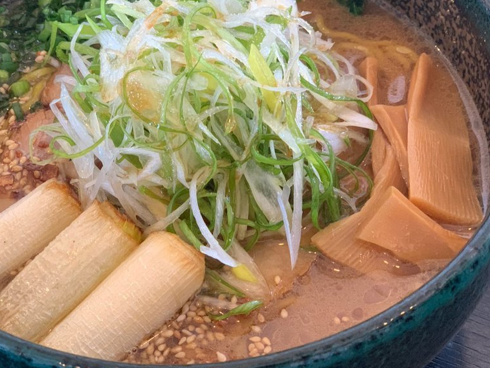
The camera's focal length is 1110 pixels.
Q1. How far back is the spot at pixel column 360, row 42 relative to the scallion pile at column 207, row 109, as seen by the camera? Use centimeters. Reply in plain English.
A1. The spot at pixel column 360, row 42 is farther by 6.4 cm.

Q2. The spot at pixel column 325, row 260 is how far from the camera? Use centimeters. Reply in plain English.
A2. About 31.3 cm.

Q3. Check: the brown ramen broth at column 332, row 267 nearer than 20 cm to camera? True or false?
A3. False

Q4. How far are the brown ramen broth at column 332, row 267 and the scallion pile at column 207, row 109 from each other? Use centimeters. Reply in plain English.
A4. My estimate is 5.7 cm.

